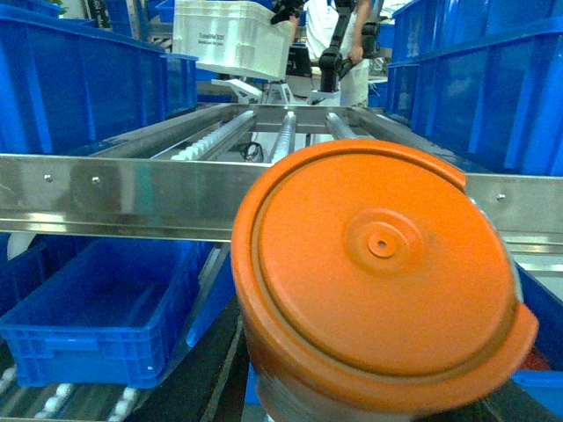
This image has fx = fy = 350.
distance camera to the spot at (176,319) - 87.4 centimetres
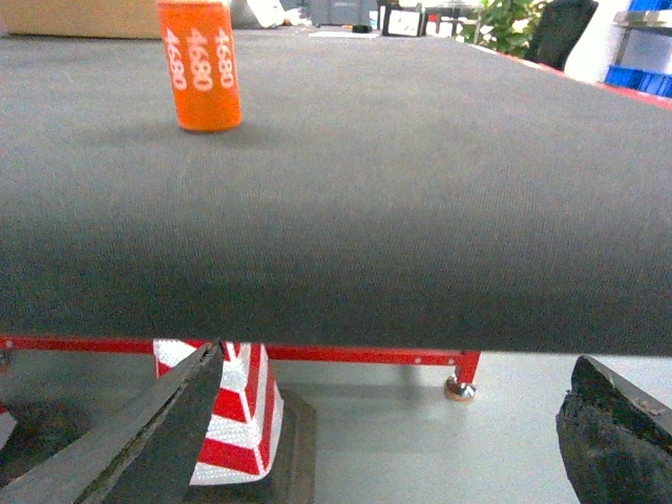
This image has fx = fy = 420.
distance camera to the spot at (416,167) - 26.6 centimetres
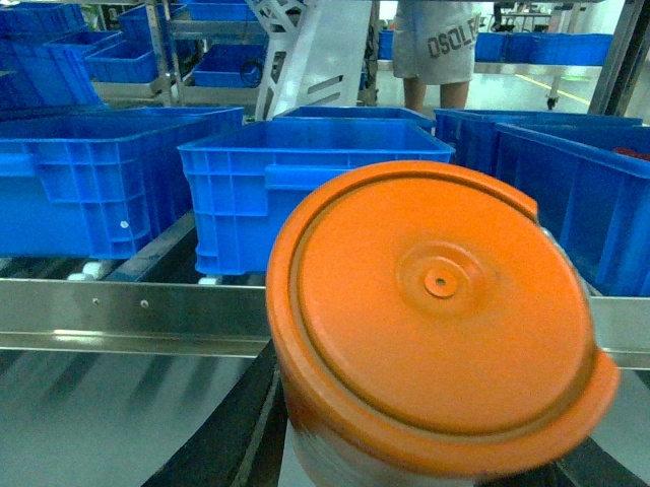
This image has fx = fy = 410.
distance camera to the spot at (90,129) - 89.6 centimetres
